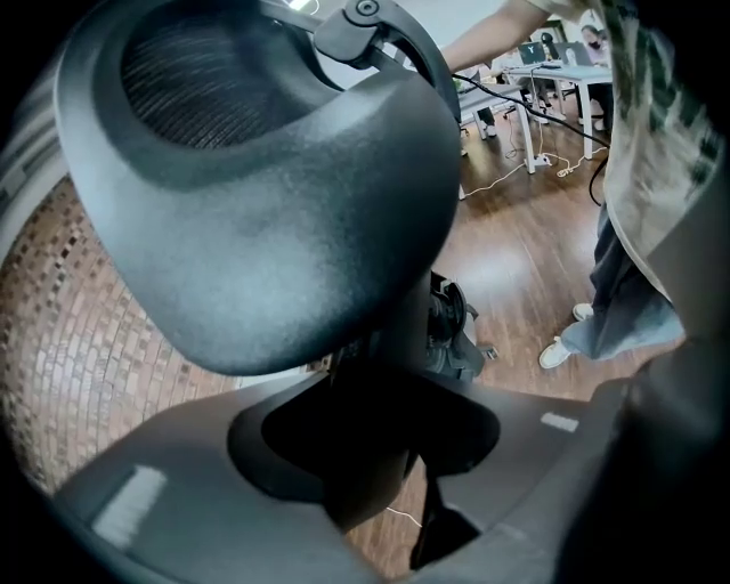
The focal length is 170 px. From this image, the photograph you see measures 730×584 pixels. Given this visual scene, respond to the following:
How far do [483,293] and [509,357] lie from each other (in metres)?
0.396

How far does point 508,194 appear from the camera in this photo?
102.9cm

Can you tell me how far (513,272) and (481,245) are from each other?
0.974 feet

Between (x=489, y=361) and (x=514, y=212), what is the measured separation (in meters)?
1.039

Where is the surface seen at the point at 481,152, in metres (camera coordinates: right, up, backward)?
(1.309, 1.537, -1.407)

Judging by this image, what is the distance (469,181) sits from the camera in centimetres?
135.1

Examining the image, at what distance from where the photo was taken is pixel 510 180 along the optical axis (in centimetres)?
105.4

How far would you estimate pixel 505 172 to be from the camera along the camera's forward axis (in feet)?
3.634

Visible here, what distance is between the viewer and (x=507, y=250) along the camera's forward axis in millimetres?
909

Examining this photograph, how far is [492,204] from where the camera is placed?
1101 millimetres

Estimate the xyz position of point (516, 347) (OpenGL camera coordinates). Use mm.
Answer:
(762, -299, -681)

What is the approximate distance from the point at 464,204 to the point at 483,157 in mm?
789

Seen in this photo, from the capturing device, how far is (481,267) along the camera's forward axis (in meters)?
0.986

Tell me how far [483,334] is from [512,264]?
0.476 metres

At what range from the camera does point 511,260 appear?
0.868 m

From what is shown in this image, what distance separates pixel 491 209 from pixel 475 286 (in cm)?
68.5

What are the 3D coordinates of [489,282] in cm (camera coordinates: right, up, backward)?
(75.8, 3.8, -91.5)

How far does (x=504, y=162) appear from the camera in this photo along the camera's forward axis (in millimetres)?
1152
